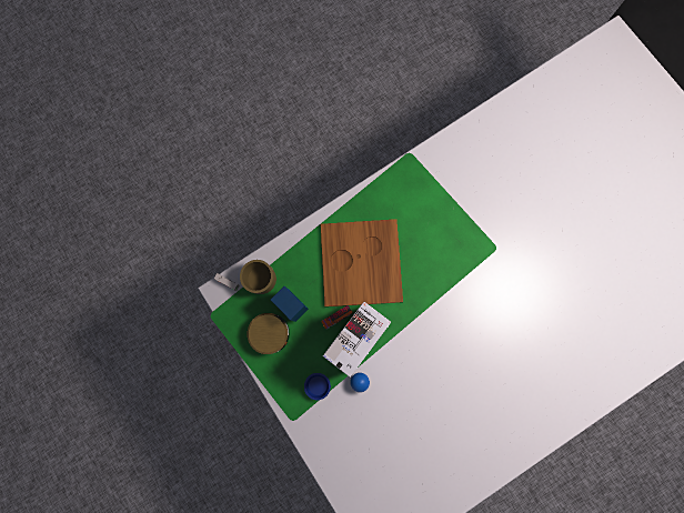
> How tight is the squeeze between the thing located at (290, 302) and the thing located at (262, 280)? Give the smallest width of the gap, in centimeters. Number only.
2.8
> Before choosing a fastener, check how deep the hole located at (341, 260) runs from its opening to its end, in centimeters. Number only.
0.7
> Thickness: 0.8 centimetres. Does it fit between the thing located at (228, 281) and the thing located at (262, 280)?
Yes
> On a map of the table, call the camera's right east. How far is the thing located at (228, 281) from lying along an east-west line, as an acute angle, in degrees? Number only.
28
